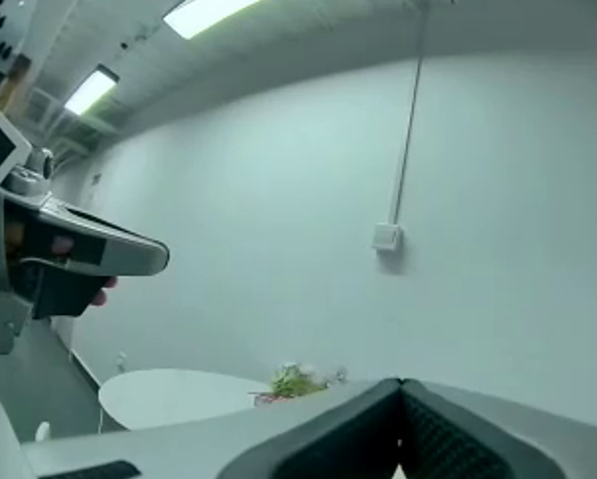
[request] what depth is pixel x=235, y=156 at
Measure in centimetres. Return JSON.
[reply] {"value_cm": 165.9}
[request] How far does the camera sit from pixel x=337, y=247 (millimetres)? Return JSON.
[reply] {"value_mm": 1084}
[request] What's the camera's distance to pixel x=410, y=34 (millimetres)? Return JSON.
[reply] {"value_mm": 1172}
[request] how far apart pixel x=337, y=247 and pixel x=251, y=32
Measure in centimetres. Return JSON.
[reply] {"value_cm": 158.0}
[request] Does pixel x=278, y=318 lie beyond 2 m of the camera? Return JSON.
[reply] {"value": false}
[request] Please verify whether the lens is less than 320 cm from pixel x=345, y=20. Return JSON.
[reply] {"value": true}
